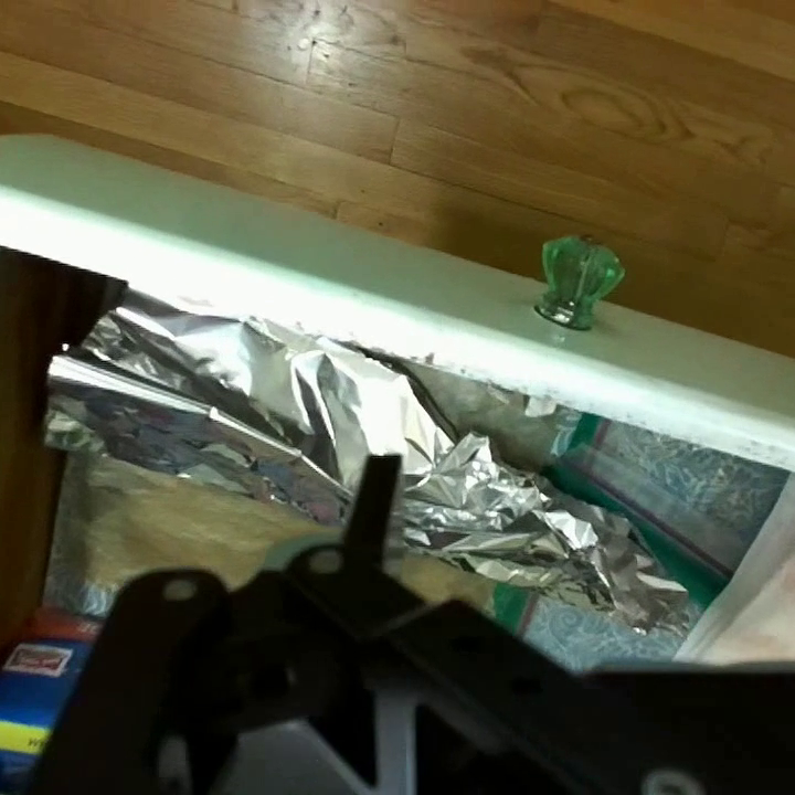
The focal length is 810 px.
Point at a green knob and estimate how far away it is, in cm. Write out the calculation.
Position in the image: (584, 272)
Opposite edges: (548, 318), (595, 241)
Size in pixels = √((595 − 548)² + (318 − 241)²) = 90 px
Physical size ≈ 3.4 cm
Distance = focal length × physical size ÷ size in pixels = 810 × 3.4 ÷ 90 = 30.6 cm
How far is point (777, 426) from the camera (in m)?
0.292
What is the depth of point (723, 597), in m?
0.389
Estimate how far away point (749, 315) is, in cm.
102.5
